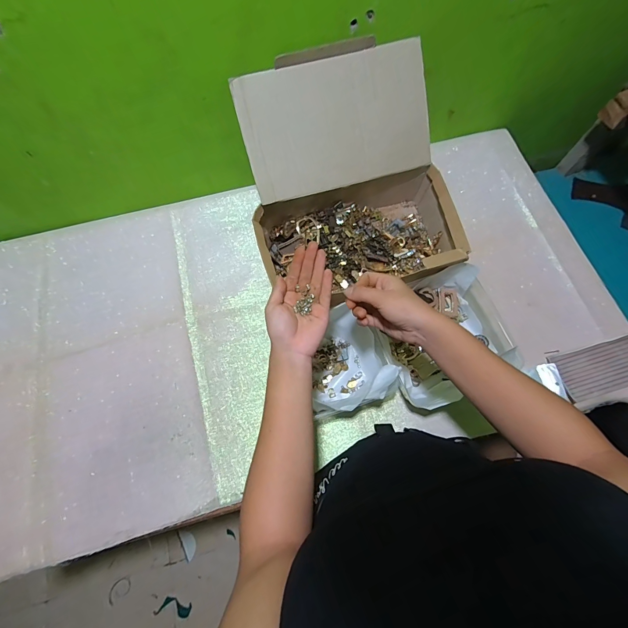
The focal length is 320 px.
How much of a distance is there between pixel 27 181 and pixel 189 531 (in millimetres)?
1147

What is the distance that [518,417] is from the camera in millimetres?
330

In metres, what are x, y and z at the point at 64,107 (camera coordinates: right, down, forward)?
(-0.379, -0.314, 0.487)

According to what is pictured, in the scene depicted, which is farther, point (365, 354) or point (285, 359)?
point (365, 354)

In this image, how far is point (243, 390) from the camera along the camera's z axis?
0.559 meters

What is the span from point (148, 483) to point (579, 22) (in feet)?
3.590

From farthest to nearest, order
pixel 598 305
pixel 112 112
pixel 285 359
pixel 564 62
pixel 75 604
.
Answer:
pixel 75 604 > pixel 564 62 > pixel 598 305 > pixel 112 112 > pixel 285 359

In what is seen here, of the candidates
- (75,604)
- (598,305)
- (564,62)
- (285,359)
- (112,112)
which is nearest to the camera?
(285,359)

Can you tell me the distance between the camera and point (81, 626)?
41.94 inches

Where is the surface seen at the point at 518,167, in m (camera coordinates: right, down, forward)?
(0.437, -0.313, 0.683)

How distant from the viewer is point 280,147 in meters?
0.539

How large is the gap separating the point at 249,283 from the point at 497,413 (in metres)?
0.459

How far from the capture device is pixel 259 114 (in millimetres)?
517

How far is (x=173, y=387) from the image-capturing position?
55.9 cm

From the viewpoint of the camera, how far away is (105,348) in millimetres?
590

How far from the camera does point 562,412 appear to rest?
0.323m

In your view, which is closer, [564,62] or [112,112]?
[112,112]

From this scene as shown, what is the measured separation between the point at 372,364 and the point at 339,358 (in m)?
0.058

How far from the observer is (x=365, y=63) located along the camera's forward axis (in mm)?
523

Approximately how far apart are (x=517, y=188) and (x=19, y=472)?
105.2cm

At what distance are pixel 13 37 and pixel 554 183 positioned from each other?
1116mm

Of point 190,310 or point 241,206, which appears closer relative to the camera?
point 190,310

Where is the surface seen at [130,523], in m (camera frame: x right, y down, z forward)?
(-0.279, 0.319, 0.487)
